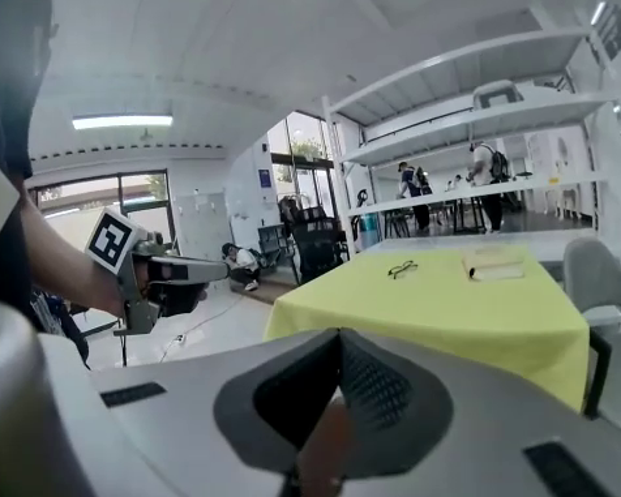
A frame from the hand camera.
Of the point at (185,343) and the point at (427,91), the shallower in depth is the point at (427,91).
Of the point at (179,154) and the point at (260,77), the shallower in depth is the point at (260,77).
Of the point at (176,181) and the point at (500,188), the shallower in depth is the point at (500,188).
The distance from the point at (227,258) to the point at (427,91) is 360 cm.
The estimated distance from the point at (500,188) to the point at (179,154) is 483 cm.
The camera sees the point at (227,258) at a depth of 343 cm.
